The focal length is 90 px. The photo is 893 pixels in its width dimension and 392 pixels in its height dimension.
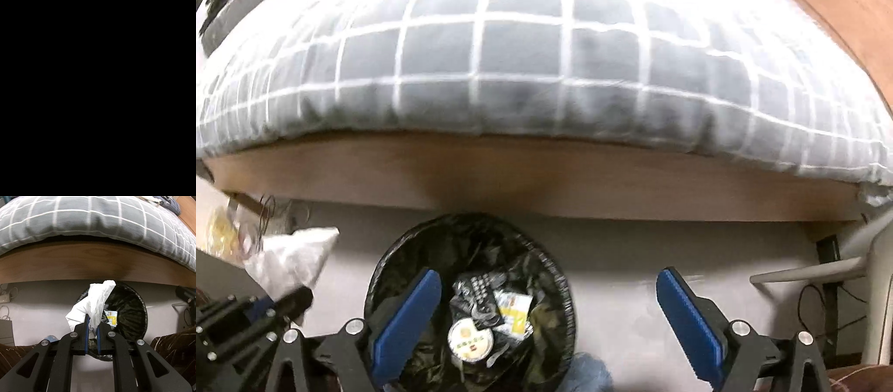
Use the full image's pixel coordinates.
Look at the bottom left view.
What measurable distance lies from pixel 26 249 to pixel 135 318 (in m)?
0.437

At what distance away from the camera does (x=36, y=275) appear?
25.7cm

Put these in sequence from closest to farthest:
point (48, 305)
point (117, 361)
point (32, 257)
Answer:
point (117, 361), point (32, 257), point (48, 305)

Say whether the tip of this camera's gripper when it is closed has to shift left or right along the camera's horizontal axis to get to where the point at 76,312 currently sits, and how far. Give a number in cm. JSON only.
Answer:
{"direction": "left", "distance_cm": 2.0}

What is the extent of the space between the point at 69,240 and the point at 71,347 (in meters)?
0.182

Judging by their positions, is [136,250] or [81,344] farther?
[136,250]

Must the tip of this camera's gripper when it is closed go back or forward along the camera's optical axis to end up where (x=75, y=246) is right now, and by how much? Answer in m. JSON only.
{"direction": "forward", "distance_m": 0.040}

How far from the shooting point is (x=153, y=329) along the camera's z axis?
1.876ft

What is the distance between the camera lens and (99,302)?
11.1cm

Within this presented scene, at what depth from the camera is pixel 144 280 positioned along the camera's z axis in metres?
0.351

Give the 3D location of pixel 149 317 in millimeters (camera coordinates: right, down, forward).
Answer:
(378, 170, 594)

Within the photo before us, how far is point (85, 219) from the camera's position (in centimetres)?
9.8

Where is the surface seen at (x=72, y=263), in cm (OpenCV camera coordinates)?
(-6.5, -8.0, 22.4)

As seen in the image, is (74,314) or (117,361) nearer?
(117,361)

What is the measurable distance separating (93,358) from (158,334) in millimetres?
514

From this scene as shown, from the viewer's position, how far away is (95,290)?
0.122m

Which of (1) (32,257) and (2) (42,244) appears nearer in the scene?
(2) (42,244)

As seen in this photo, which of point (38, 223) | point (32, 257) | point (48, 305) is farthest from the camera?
point (48, 305)

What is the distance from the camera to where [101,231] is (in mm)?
120

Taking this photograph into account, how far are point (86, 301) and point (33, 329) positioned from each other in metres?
0.553

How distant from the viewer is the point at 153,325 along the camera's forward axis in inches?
22.93

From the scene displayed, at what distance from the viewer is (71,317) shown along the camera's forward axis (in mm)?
122

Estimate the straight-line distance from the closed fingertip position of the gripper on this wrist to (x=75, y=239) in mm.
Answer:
154

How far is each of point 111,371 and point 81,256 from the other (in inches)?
25.50

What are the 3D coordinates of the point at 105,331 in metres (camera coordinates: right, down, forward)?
(0.008, 0.038, 0.088)

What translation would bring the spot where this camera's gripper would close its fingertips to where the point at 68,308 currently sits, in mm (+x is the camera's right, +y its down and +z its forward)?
(-168, 50, 395)

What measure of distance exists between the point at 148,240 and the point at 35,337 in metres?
0.680
